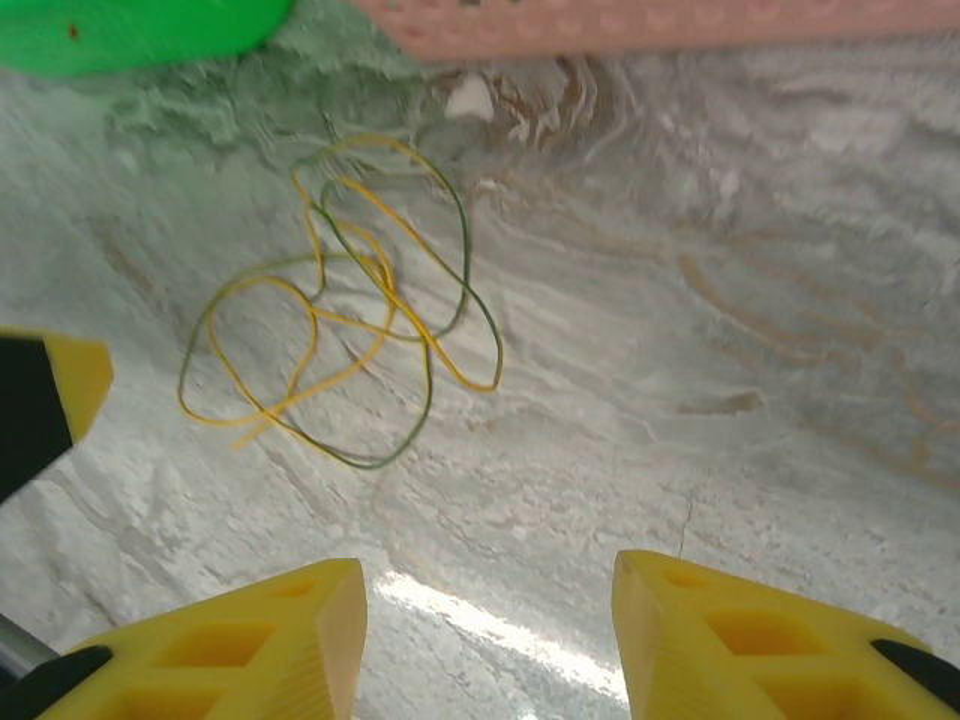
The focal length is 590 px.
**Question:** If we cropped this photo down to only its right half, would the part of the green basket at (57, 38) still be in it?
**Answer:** no

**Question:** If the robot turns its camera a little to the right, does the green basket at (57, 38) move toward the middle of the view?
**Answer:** no

